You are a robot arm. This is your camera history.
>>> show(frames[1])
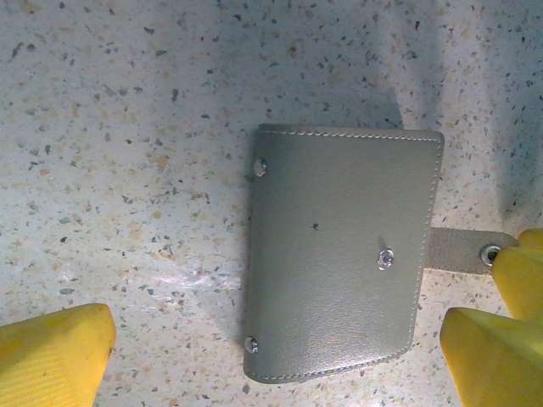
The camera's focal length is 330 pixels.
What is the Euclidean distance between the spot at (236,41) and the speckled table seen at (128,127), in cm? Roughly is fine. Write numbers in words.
five centimetres
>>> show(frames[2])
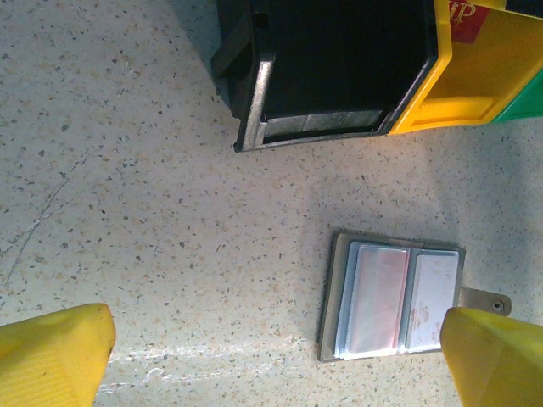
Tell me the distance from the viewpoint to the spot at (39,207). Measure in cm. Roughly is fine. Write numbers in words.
eighteen centimetres
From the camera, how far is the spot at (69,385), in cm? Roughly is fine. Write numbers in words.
eight centimetres
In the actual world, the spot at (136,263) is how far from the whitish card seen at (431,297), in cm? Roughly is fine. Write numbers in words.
twenty-six centimetres
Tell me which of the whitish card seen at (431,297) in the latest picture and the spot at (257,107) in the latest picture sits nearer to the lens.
the spot at (257,107) in the latest picture
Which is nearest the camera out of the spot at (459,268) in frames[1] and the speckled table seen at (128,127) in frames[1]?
the speckled table seen at (128,127) in frames[1]
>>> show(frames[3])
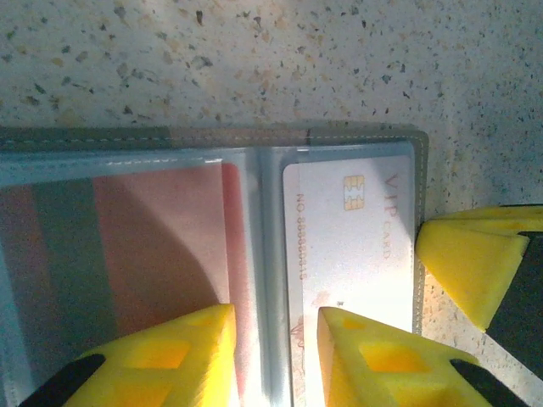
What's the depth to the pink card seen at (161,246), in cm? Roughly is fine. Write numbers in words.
nine centimetres
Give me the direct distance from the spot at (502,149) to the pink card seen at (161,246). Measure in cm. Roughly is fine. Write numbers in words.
seventeen centimetres
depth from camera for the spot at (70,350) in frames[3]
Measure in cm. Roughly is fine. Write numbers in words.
eight centimetres
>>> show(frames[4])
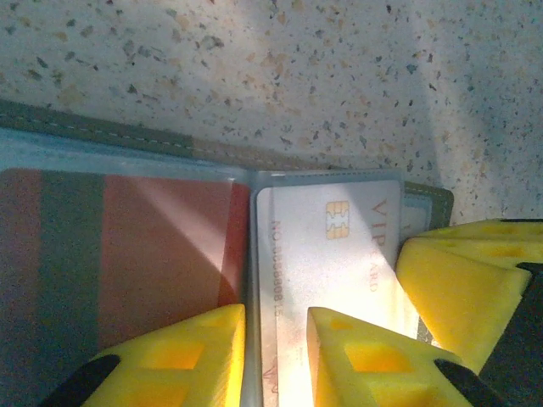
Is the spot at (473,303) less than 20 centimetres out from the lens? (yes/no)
yes
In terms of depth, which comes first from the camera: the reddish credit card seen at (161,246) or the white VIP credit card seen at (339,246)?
the reddish credit card
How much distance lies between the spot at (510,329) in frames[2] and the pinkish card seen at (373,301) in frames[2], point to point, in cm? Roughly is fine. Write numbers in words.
twenty-one centimetres
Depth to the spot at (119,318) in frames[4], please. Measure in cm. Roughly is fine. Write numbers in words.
eight centimetres
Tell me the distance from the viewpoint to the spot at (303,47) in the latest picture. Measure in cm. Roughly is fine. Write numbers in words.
ten centimetres
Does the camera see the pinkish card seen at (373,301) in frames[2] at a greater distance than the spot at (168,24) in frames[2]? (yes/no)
yes
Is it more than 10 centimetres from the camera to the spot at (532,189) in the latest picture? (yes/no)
yes
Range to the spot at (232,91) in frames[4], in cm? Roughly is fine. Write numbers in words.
nine centimetres
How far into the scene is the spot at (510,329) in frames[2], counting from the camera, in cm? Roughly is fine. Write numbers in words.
seven centimetres
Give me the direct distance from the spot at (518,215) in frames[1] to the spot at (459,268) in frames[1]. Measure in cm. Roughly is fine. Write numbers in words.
five centimetres
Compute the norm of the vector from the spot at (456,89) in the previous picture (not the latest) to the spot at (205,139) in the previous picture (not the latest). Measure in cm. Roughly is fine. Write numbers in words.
twelve centimetres
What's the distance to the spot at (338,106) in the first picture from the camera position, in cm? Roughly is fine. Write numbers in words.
fourteen centimetres
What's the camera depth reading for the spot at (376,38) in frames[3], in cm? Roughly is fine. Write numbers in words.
twelve centimetres
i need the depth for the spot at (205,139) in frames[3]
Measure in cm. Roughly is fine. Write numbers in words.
nine centimetres
